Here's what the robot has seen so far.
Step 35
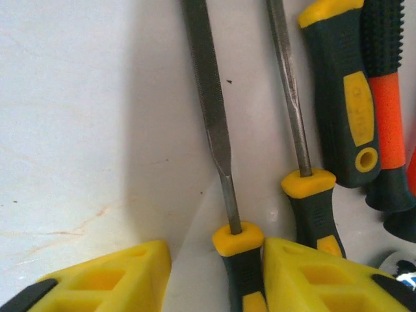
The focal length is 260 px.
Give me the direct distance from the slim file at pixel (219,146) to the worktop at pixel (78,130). 4.2 centimeters
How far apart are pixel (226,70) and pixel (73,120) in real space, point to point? 4.7 centimeters
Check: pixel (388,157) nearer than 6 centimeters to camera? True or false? False
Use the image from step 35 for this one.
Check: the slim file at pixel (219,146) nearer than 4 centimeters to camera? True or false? False
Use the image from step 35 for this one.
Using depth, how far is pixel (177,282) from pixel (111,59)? 7.9 centimeters
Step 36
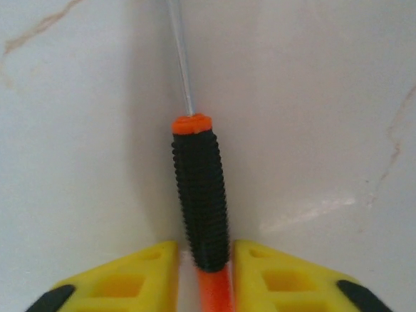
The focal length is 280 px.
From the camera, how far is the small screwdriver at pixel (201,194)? 7.7 centimeters
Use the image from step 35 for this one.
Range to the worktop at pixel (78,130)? 7.4 centimeters
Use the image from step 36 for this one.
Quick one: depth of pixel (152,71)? 7.7 centimeters
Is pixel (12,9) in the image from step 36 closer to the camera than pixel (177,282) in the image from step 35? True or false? True
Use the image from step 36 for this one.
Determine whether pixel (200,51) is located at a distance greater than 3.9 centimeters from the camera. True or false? True
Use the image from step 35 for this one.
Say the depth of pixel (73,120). 7.3 centimeters
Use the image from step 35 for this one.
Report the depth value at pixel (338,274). 6.6 centimeters
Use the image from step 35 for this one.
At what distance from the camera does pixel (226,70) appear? 7.7 centimeters
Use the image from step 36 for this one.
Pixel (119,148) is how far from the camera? 8.1 centimeters
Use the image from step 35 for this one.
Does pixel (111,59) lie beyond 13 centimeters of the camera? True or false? False
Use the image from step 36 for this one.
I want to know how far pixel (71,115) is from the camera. 7.6 centimeters
